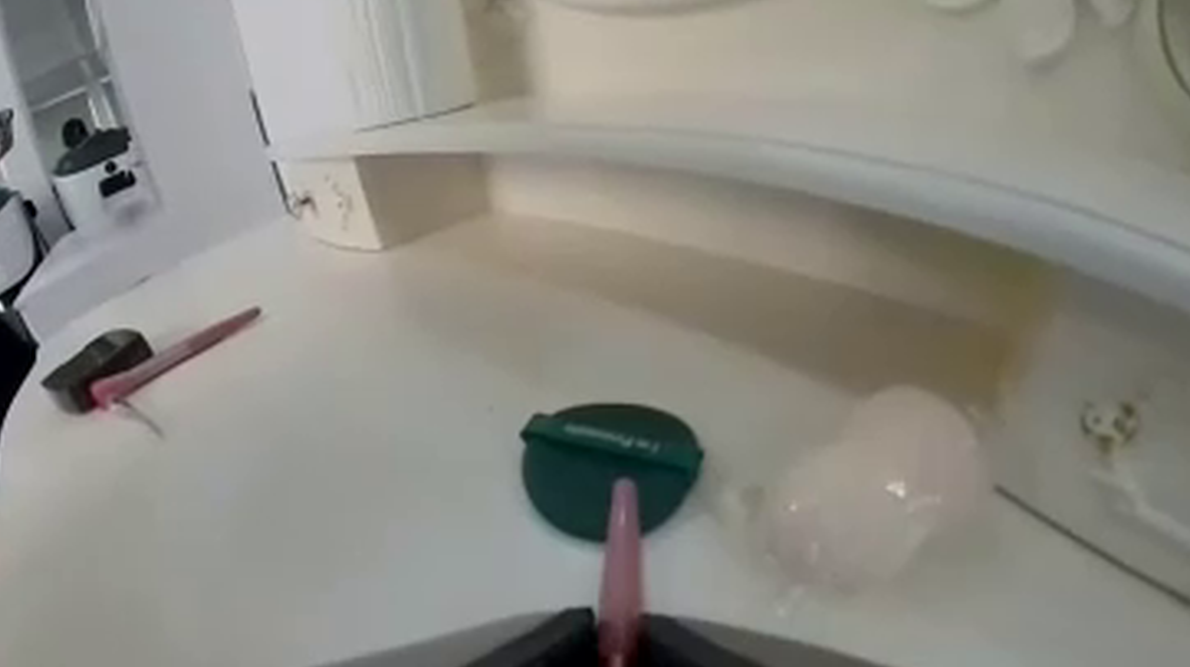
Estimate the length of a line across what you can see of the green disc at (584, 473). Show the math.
True size ~ 5.5 cm
Opposite edges: (521, 473), (698, 473)
Apparent size = 698 - 521 = 177 px
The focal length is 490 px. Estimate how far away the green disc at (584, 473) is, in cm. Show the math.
Distance from the camera = focal length * true size / apparent size = 490 * 5.5 / 177 = 15.2 cm
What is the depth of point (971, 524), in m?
0.125
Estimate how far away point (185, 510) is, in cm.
15.3
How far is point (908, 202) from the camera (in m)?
0.102
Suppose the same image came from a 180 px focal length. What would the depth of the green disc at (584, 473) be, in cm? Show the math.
Distance from the camera = focal length * true size / apparent size = 180 * 5.5 / 177 = 5.6 cm
